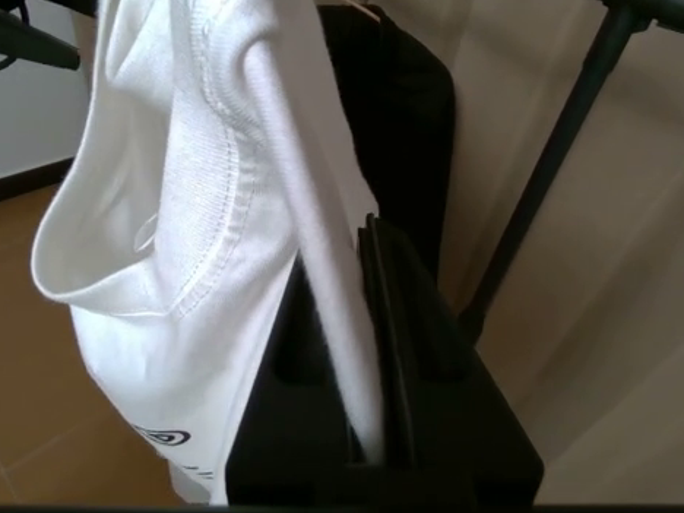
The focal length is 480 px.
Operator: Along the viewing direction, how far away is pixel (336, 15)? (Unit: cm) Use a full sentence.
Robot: The depth of pixel (336, 15) is 58.0 cm.
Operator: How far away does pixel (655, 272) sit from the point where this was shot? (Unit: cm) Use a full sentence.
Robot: The z-distance from the camera to pixel (655, 272) is 63.3 cm.
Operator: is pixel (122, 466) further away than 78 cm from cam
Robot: Yes
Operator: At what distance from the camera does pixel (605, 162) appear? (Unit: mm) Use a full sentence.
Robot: The camera sees pixel (605, 162) at a depth of 606 mm.
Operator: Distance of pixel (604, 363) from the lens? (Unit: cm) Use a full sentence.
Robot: From the viewpoint of this photo, pixel (604, 363) is 74.9 cm away.
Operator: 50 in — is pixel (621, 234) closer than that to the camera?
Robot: Yes
